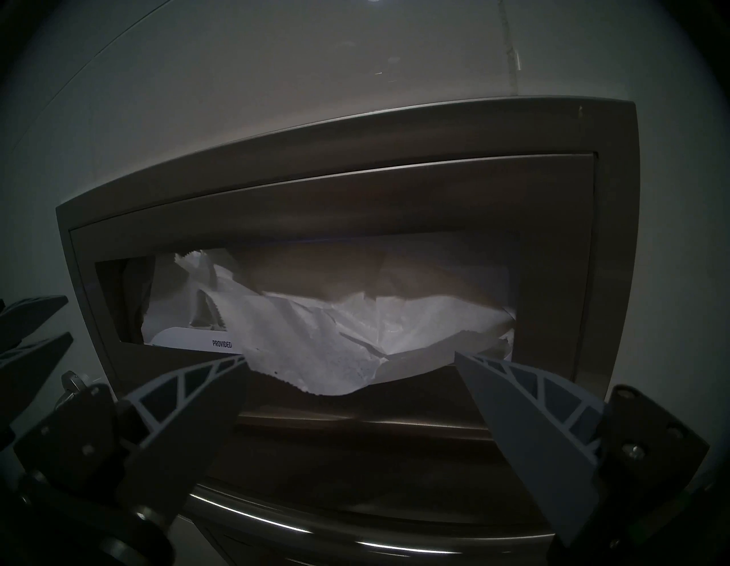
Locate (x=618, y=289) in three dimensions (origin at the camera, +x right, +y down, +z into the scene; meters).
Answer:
(0.130, 0.005, 0.120)

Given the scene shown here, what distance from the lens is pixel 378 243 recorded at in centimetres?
17.5

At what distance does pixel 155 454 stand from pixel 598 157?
0.189m

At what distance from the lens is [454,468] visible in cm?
19.5

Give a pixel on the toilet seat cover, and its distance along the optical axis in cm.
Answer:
[316, 355], 14.4 cm

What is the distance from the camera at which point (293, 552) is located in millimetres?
150

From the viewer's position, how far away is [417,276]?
174 millimetres

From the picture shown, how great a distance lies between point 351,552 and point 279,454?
124mm

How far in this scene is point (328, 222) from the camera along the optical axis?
147 mm

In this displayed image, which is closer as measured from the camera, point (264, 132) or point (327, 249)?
point (264, 132)

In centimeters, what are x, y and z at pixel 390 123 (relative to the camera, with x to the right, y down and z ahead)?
(1.4, -7.3, 12.5)

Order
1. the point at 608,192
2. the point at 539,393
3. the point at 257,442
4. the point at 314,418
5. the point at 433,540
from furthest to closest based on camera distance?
the point at 257,442 → the point at 314,418 → the point at 433,540 → the point at 608,192 → the point at 539,393

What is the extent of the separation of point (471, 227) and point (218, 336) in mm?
199

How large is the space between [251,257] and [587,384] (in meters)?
0.225

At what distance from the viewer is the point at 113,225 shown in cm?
18.5

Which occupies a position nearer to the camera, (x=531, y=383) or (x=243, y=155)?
(x=531, y=383)

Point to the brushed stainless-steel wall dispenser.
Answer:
[355,138]

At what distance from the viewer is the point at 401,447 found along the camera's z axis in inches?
8.19

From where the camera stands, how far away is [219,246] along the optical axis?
16.7 cm
